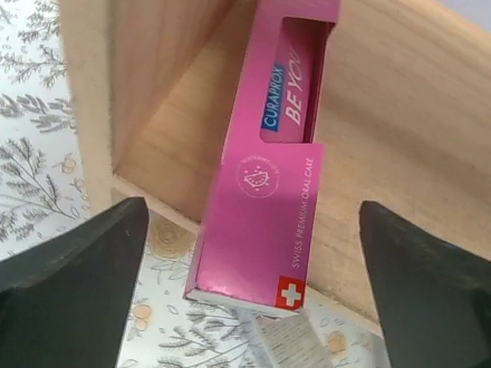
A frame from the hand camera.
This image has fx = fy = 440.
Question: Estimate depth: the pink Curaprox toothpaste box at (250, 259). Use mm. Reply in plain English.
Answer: The pink Curaprox toothpaste box at (250, 259) sits about 140 mm away.

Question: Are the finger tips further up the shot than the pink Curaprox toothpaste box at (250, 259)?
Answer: Yes.

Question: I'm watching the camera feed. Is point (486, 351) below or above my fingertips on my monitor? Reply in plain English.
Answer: In the picture, point (486, 351) is below the fingertips.

